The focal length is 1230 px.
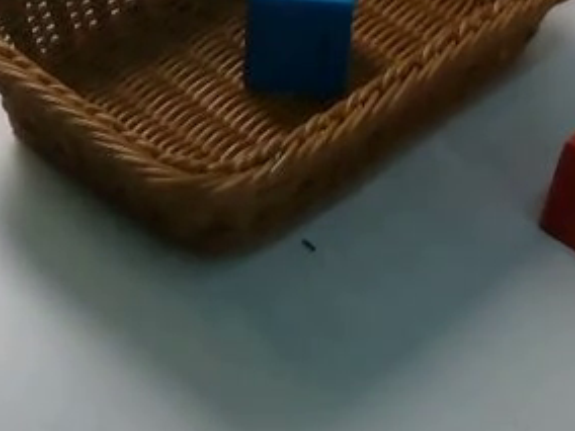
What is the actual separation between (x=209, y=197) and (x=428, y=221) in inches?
5.31

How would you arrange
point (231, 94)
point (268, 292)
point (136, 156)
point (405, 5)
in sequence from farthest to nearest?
point (405, 5) → point (231, 94) → point (268, 292) → point (136, 156)

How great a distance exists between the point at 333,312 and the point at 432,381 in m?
0.053

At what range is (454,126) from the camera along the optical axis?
630 mm

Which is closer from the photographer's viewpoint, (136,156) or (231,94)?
(136,156)

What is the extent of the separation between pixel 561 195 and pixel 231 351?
0.164m

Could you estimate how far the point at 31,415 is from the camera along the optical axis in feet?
1.566

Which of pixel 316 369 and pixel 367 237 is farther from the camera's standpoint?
pixel 367 237

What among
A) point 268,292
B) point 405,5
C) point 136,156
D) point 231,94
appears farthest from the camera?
point 405,5

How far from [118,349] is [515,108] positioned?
25.4cm

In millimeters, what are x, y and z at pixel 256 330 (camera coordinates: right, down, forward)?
(-13, 49, 520)

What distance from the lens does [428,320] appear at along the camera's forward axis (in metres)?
0.531

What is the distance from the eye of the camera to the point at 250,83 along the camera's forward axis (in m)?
0.618

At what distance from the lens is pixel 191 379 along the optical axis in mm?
497

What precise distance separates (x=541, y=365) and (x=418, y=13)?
23.7cm

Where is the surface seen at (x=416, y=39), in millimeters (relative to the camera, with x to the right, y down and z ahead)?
(66, -90, 662)

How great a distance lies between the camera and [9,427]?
472 mm

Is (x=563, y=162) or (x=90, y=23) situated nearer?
(x=563, y=162)

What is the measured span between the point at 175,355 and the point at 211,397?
0.088ft

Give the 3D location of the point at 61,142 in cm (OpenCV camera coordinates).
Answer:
(-10.2, -3.3, 55.6)

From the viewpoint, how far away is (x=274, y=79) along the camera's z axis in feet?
2.017

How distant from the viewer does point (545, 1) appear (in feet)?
1.962

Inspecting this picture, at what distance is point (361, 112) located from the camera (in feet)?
1.707
